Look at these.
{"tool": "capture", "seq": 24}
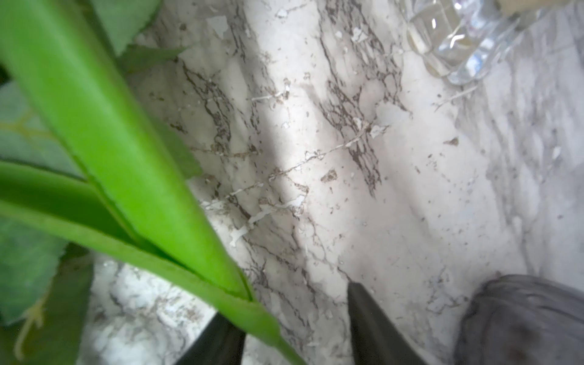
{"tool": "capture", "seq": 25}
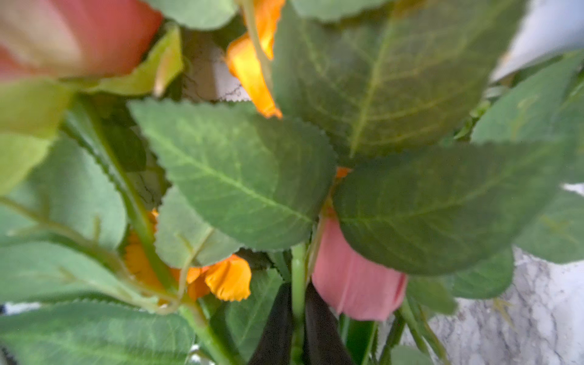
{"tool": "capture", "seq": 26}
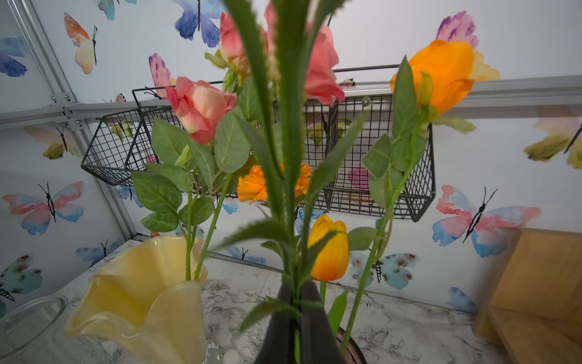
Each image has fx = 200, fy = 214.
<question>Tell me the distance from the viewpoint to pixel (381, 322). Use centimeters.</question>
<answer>Approximately 40.8 cm.</answer>
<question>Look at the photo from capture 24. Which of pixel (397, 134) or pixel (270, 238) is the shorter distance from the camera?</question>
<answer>Pixel (270, 238) is in front.</answer>
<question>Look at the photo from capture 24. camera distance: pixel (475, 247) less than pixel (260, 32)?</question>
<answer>no</answer>
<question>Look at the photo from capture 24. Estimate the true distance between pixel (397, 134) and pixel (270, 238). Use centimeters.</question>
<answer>approx 10.0 cm</answer>
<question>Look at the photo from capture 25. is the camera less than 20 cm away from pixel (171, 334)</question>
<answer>yes</answer>
